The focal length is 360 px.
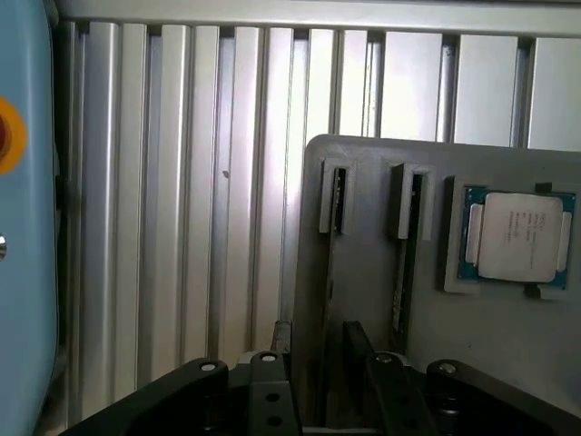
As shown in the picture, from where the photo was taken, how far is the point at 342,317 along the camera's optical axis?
0.620ft

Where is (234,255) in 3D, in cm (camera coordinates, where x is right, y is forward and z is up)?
(-3.1, 19.9, -1.9)

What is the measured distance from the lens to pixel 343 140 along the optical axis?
186 millimetres

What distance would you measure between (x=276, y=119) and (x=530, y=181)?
13.7 cm

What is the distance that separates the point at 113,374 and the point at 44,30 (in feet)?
0.590

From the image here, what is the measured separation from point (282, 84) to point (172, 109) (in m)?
0.062

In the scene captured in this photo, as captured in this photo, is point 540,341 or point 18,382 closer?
point 18,382

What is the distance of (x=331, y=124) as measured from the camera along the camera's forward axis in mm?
193

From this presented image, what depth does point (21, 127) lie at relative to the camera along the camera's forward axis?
0.512ft

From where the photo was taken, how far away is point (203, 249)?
0.199 m

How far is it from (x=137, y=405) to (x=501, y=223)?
6.65 inches

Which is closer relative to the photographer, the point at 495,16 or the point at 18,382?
the point at 18,382

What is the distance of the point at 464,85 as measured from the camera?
18.9cm

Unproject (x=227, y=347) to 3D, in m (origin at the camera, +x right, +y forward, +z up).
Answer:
(-0.035, 0.201, -0.071)

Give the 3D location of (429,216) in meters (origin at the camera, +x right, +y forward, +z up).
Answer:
(0.064, 0.162, 0.002)

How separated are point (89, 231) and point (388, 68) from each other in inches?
7.41

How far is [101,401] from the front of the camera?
0.204 metres

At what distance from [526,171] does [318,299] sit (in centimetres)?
12.7

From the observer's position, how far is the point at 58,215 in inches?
6.97

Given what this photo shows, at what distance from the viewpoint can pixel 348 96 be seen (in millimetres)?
192

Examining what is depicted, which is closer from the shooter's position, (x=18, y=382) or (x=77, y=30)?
(x=18, y=382)
